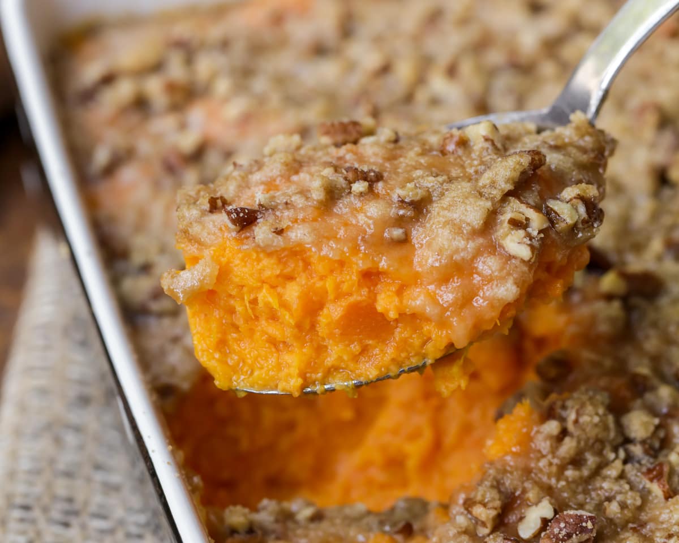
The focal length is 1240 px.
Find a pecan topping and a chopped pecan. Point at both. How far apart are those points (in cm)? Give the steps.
Pecan topping: pixel (576, 211), depth ≈ 23.9 cm
Chopped pecan: pixel (520, 228), depth ≈ 23.2 cm
Difference across the image ≈ 1.2 cm
Depth difference = 23.9 - 23.2 = 0.7 cm
Total distance = √(difference across the image² + depth difference²) = √(1.2² + 0.7²) = 1.4 cm
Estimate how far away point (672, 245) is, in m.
0.293
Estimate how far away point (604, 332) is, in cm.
27.8
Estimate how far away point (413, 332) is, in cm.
24.0
